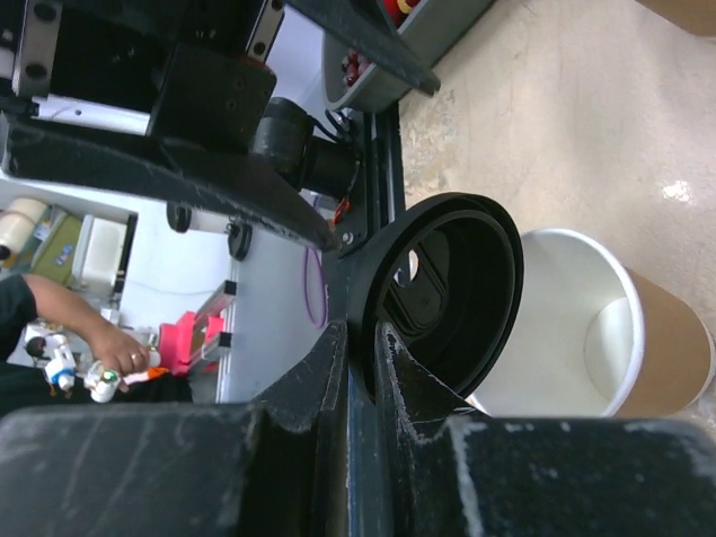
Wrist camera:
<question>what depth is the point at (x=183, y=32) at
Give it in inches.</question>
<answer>6.7</answer>
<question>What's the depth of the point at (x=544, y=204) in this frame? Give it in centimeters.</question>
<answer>30.0</answer>
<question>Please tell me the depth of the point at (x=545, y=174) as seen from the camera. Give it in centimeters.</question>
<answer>30.5</answer>
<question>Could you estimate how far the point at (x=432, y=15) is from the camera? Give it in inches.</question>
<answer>15.1</answer>
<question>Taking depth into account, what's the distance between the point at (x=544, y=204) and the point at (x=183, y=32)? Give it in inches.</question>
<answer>9.4</answer>
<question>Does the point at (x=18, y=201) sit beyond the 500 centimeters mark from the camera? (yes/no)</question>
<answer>No</answer>
